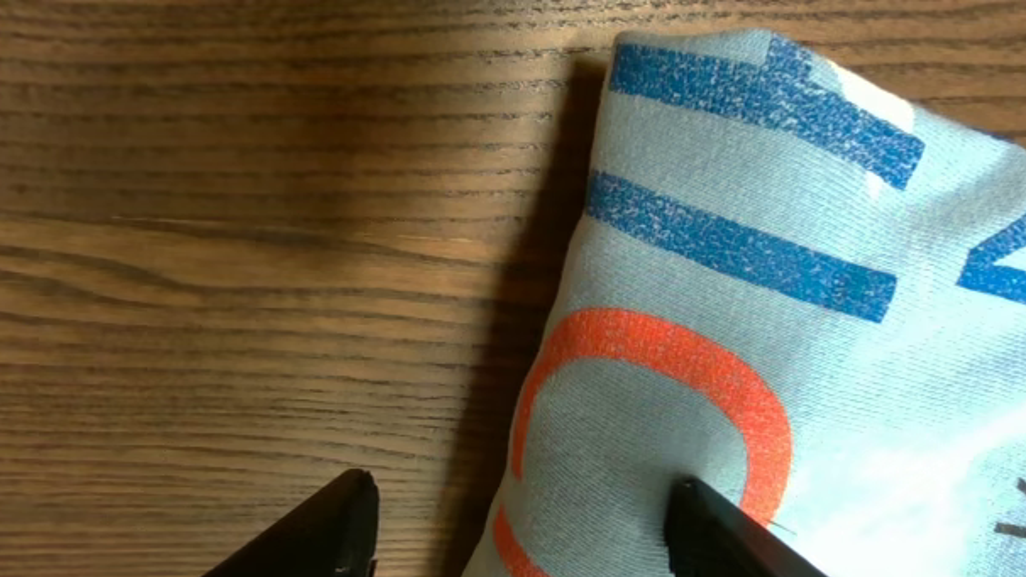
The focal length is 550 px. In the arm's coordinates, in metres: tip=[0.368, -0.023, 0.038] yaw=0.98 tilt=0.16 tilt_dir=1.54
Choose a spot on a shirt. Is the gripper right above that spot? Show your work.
Shirt: at (798, 322)
Where the gripper would land: (516, 468)
Error right in the image: about 0.051 m
Error up in the image: about 0.028 m
Image right, in the arm's axes = (cos(yaw), sin(yaw)) = (cos(0.98), sin(0.98)) = (0.557, 0.830)
Image up, in the arm's axes = (-sin(yaw), cos(yaw)) = (-0.830, 0.557)
Move = error right * image right + error up * image up = 0.051 * (0.557, 0.830) + 0.028 * (-0.830, 0.557) = (0.005, 0.058) m
Goal = tip + move = (0.368, -0.023) + (0.005, 0.058) = (0.373, 0.035) m
Length of the move = sqrt(0.005^2 + 0.058^2) = 0.058 m
Lined up (within 0.02 m)? 0.058 >= 0.02, so no
